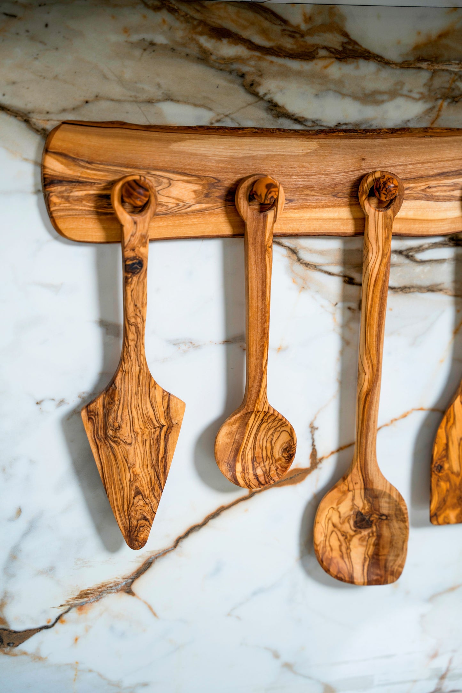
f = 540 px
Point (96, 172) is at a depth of 0.35 m.
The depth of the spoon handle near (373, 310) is 0.39 m.
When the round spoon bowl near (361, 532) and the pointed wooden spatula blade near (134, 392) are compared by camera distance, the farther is the round spoon bowl.
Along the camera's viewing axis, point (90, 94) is 0.36 m out.
